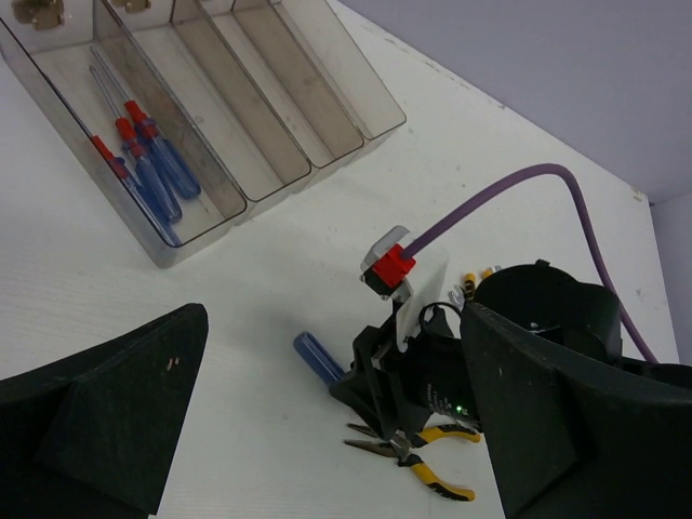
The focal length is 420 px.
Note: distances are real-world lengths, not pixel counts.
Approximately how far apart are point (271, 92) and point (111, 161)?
0.201 m

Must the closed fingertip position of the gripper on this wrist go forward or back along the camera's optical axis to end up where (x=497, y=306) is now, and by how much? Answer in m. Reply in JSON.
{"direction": "forward", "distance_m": 0.077}

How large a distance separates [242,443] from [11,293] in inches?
8.25

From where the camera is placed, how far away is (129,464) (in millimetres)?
98

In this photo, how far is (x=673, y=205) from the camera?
0.896 metres

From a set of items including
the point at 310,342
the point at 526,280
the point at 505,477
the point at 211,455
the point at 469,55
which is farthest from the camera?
the point at 469,55

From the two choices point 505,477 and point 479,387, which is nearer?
point 505,477

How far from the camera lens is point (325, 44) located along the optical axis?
51.2cm

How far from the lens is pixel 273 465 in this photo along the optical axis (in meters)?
0.360

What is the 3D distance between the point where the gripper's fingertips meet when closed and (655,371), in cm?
19.9

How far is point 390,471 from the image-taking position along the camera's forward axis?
16.20 inches

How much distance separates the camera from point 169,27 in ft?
1.423

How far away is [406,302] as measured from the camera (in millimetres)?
284

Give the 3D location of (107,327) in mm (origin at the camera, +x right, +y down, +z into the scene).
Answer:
(-190, 48, 329)

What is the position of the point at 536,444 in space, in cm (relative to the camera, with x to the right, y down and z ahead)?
(4.0, 3.9, 9.0)

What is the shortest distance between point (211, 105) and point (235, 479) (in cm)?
35.4

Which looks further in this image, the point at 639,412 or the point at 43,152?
the point at 43,152

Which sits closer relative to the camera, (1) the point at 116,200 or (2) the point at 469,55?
(1) the point at 116,200

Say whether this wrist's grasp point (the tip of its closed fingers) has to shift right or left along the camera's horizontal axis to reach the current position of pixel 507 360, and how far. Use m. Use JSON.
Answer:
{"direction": "right", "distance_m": 0.046}

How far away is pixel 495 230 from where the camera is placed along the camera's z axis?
0.599 meters

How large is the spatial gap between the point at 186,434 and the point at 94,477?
27.7 cm

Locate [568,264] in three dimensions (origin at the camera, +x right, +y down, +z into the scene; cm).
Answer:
(34.8, -0.2, 66.5)

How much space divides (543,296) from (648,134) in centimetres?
72.5

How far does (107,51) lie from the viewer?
0.385 meters

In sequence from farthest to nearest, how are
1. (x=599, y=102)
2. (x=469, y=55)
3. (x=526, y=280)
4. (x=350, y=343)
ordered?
(x=599, y=102) → (x=469, y=55) → (x=350, y=343) → (x=526, y=280)

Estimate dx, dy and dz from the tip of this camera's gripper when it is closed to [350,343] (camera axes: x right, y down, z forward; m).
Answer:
(0.008, 0.063, 0.282)

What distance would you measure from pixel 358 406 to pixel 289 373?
0.231ft
